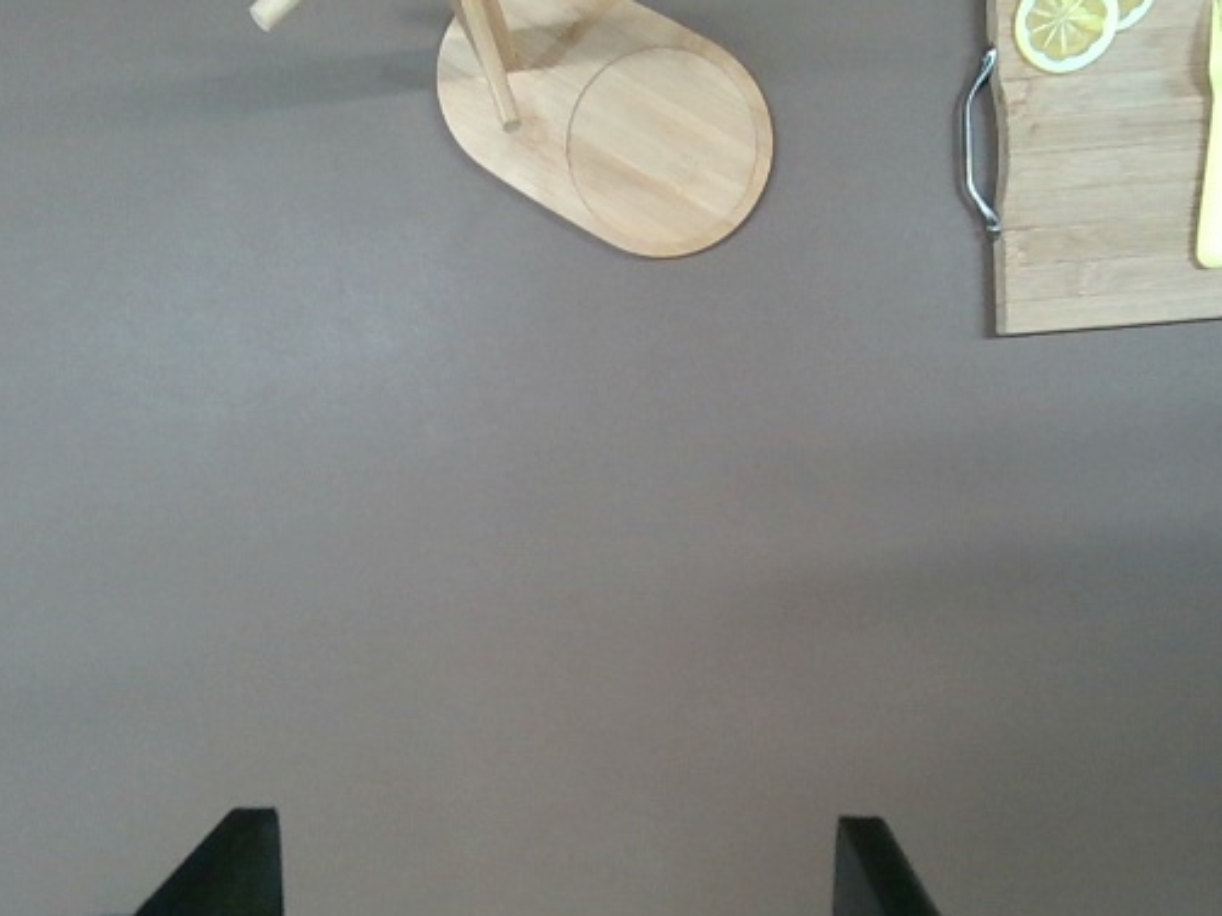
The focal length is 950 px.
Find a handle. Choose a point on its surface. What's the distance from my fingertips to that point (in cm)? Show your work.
Where the fingertips would meet: at (560, 869), depth ≈ 16.4 cm
Handle: at (1220, 217), depth ≈ 58.0 cm
Forward = object depth - fingertip depth = 58.0 - 16.4 = 41.6 cm
Right of the fingertips ≈ 38.4 cm
Down from the fingertips ≈ -24.6 cm
Total distance = sqrt(forward^2 + right^2 + down^2) = sqrt(41.6^2 + 38.4^2 + (-24.6)^2) = 61.7 cm
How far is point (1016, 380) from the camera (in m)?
0.618
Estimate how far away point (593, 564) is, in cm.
63.8
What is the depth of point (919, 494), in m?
0.630
